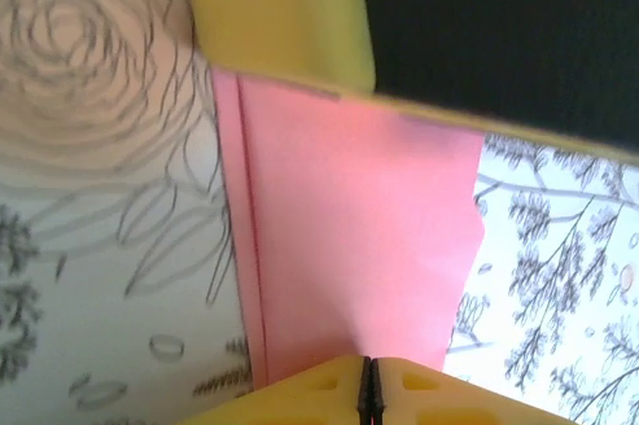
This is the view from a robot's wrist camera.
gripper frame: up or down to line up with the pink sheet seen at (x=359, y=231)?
Up.
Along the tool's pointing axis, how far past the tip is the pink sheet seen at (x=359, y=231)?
1.6 centimeters forward.
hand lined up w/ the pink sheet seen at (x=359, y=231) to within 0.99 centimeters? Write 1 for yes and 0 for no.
0
